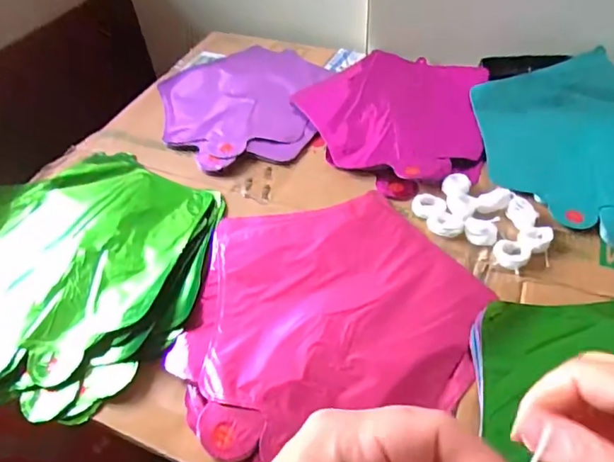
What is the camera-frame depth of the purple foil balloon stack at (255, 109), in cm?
63.6
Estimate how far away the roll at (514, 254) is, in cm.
42.9
